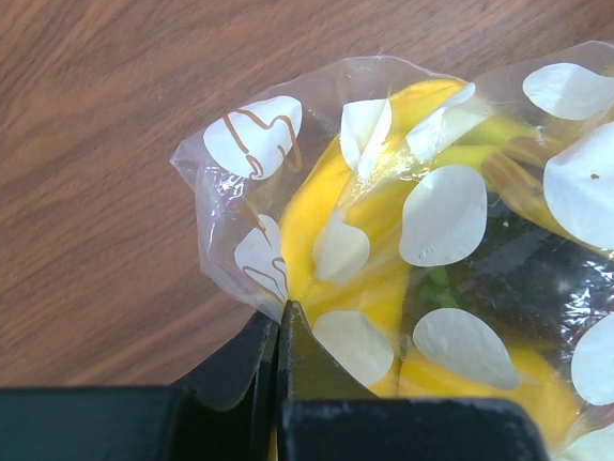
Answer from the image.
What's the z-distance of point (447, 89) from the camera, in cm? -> 15.6
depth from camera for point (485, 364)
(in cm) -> 12.7
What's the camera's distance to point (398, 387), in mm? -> 137
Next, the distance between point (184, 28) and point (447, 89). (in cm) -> 12.4
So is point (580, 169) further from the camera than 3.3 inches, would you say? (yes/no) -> Yes.
